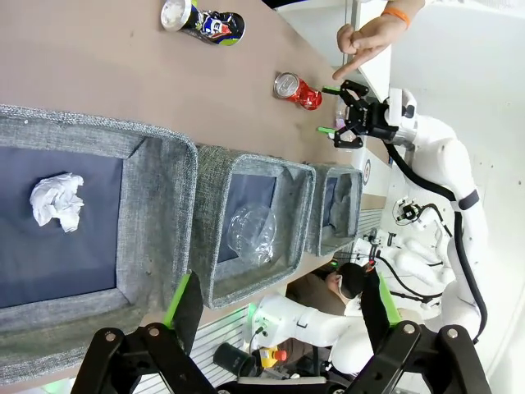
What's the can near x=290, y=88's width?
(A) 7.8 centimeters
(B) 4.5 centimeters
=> (B)
